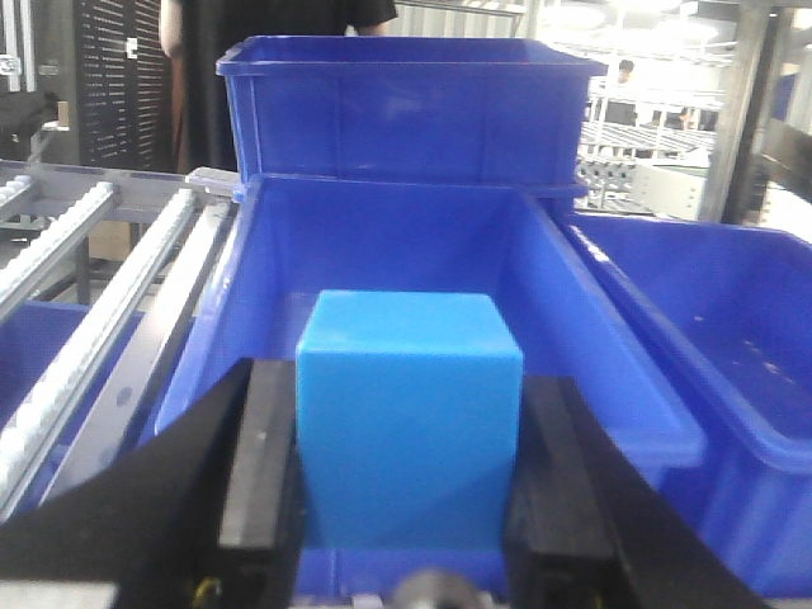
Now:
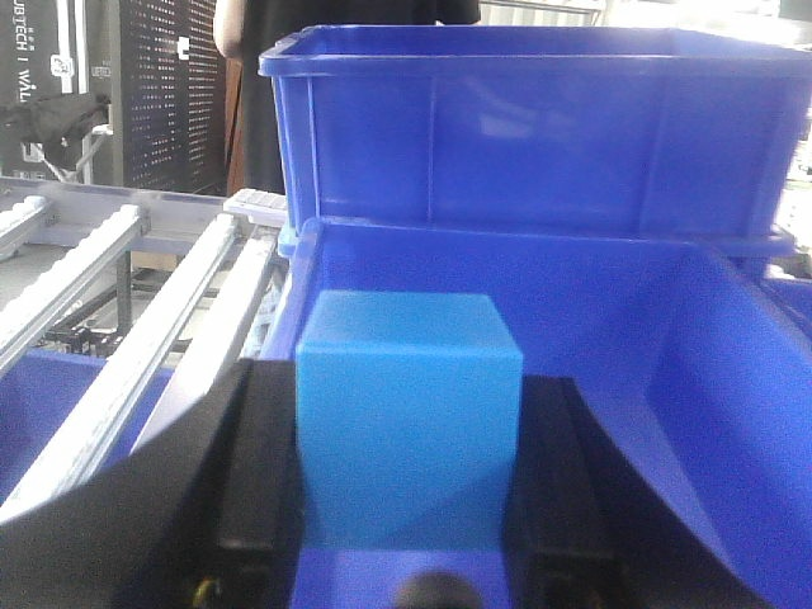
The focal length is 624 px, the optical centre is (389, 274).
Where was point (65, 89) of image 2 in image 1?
[12, 87]
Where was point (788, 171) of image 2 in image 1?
[579, 139]
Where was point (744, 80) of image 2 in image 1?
[539, 78]
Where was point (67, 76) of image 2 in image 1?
[15, 75]
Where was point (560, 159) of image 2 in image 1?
[426, 132]
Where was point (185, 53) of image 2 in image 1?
[134, 53]
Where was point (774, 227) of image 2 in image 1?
[572, 177]
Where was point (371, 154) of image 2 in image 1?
[297, 129]
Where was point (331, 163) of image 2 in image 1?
[270, 136]
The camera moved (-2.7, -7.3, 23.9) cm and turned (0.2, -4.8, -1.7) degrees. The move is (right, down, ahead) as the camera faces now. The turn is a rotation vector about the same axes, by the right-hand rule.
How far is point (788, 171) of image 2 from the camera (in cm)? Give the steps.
Match in image 1: (579, 139)
Lens distortion: small
With the camera's turn undone = (579, 139) rotated by (-0.2, 4.8, 1.7) degrees = (642, 144)
Shift in x = 642 - 788 = -146 px
Pixels from centre = 642 - 389 = 253 px
Depth = (focal length * move right - pixels from centre * move ahead) / shift = (624 * (-2.7) - 253 * 23.9) / (-146) = (-1684.8 - 6046.7) / (-146) = -7731.5 / (-146) = 53.0 cm
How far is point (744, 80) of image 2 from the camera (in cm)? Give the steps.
Match in image 1: (539, 78)
Lens distortion: small
With the camera's turn undone = (539, 78) rotated by (-0.2, 4.8, 1.7) degrees = (601, 81)
Shift in x = 601 - 744 = -143 px
Pixels from centre = 601 - 389 = 212 px
Depth = (focal length * move right - pixels from centre * move ahead) / shift = (624 * (-2.7) - 212 * 23.9) / (-143) = (-1684.8 - 5066.8) / (-143) = -6751.6 / (-143) = 47.2 cm
